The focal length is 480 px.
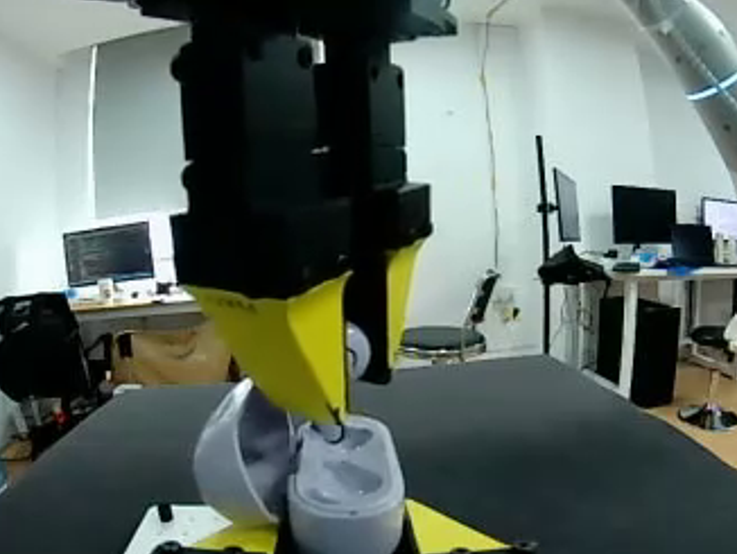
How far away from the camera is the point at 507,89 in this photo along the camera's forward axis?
2907 mm

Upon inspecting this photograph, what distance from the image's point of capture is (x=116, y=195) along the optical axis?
2739 mm

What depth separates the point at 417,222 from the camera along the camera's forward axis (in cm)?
11.2

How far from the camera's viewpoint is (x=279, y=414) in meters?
0.105

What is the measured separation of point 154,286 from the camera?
2502mm

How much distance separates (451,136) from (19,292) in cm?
279.2

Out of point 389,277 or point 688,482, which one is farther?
point 688,482

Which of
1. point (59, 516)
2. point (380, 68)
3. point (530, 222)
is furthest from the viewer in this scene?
point (530, 222)

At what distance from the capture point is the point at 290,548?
0.301 ft

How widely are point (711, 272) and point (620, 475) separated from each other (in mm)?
2455

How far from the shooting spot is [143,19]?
2.479 m

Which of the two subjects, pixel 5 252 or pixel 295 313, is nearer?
pixel 295 313

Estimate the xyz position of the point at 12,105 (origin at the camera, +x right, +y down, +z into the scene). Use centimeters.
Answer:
(-212.6, -112.0, 216.7)

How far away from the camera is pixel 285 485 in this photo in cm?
9.7

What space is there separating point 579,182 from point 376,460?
3109 millimetres

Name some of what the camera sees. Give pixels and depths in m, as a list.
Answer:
- lavender earbud case (344, 503): 0.087 m
- lid (236, 455): 0.090 m

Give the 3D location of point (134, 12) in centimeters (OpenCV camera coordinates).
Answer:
(-139.8, -167.9, 235.8)

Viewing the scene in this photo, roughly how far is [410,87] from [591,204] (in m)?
1.370
